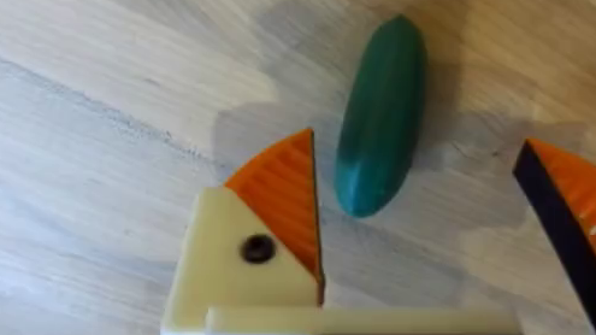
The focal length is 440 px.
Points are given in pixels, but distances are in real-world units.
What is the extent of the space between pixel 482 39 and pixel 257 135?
0.103 metres

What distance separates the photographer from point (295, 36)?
0.585ft

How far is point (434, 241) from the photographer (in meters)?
0.219

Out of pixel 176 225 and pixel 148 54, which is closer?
pixel 148 54

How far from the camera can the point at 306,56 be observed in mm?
181

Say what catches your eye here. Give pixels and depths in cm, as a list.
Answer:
- vegetable (381,116): 16.2 cm

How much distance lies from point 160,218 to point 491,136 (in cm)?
16.0

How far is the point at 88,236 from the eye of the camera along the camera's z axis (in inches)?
8.69

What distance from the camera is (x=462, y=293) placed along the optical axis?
230 millimetres

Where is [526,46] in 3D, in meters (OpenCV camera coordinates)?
(0.094, -0.050, 0.176)

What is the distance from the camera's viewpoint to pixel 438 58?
0.590 ft

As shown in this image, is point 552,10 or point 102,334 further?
point 102,334

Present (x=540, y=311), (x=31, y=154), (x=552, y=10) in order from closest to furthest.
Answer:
(x=552, y=10)
(x=31, y=154)
(x=540, y=311)

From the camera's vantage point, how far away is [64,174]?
0.207 m

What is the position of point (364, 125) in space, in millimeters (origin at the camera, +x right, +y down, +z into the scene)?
(25, -16, 165)

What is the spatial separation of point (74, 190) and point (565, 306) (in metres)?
0.258

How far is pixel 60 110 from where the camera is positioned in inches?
7.66

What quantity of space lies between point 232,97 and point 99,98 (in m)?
0.058
